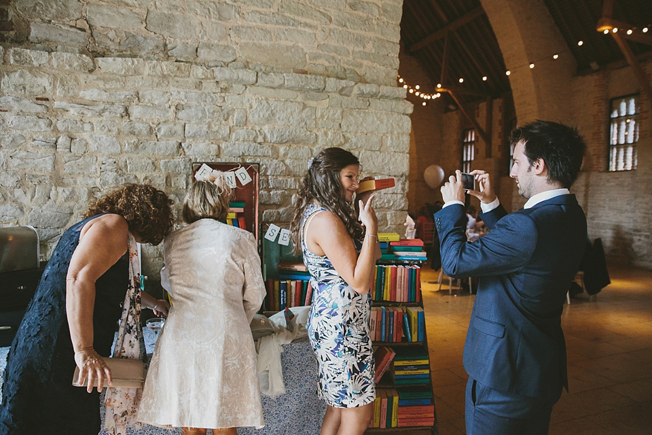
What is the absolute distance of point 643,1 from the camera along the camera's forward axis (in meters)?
8.92

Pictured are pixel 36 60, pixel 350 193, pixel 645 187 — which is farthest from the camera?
pixel 645 187

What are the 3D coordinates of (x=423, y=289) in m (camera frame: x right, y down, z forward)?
(1.70, 1.26, 7.39)

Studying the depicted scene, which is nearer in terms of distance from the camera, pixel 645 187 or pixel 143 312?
pixel 143 312

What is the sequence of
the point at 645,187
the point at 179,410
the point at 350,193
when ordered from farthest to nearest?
1. the point at 645,187
2. the point at 350,193
3. the point at 179,410

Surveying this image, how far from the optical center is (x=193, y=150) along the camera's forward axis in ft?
10.6

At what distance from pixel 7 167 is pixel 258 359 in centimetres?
220

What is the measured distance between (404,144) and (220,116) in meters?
1.58

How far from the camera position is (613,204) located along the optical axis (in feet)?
33.8

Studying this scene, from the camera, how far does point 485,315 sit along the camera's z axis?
165 centimetres

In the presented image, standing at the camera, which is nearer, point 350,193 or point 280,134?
point 350,193

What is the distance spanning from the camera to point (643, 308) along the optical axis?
6.14 meters

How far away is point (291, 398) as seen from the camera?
8.06 feet

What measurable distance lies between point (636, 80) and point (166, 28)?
35.6 ft

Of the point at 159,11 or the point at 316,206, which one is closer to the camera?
the point at 316,206

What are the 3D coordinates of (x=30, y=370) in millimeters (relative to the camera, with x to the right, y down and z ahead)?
(-1103, 568, 1584)

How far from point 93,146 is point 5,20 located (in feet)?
3.21

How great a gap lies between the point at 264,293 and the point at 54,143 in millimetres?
2067

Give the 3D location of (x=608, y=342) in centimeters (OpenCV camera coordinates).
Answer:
(313, 139, 471)

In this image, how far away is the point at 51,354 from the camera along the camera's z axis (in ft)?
5.24

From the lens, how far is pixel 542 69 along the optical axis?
10180 millimetres

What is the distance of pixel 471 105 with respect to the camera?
15469 mm

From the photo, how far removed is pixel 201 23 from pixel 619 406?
4.33 metres
